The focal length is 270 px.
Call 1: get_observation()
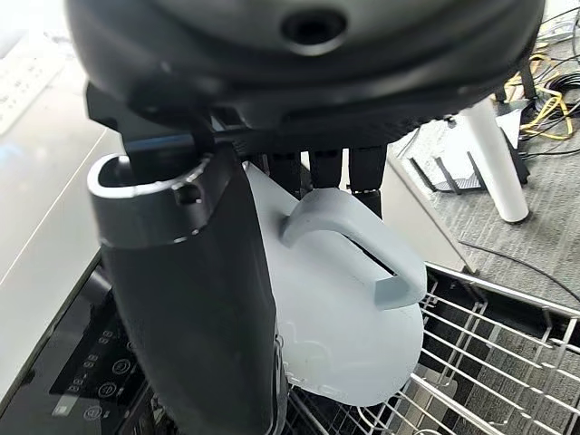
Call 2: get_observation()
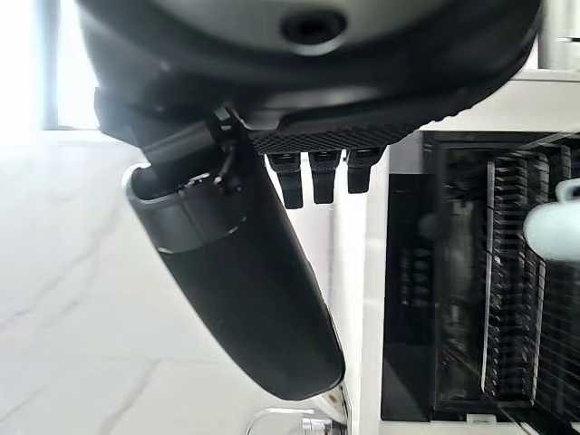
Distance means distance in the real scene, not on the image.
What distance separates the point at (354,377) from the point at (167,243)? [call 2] 53.0 cm.
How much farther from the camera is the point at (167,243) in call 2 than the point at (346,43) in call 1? 2.7 cm.
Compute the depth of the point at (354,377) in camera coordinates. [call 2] 49.7 cm.
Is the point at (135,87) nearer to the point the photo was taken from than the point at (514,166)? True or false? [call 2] True.
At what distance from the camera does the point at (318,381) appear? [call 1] 13.4 cm.
